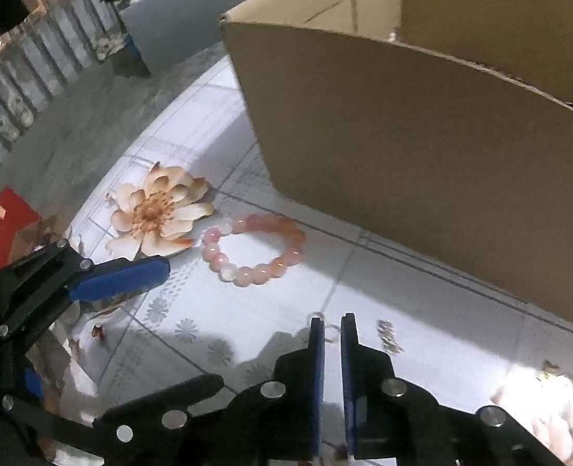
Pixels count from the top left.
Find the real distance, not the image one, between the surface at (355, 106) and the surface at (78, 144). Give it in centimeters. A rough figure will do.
As the crow flies, the surface at (355, 106) to the surface at (78, 144) is 156 centimeters.
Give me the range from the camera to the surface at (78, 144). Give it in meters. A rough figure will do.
Measured from the camera, the surface at (78, 144) is 1.23 meters away.
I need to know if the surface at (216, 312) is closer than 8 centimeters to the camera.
no
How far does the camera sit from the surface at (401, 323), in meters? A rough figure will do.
The estimated depth of the surface at (401, 323) from the camera is 0.14 meters.
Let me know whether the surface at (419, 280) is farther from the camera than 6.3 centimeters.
yes
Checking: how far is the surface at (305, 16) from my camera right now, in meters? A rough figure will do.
The camera is separated from the surface at (305, 16) by 0.14 meters.
